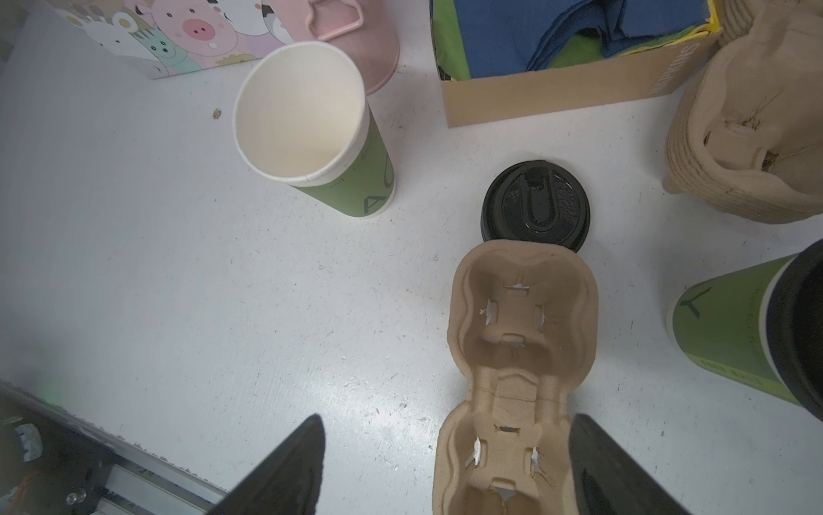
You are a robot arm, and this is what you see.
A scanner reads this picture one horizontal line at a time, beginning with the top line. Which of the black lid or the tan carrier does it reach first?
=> The black lid.
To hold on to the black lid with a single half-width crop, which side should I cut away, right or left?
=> Left.
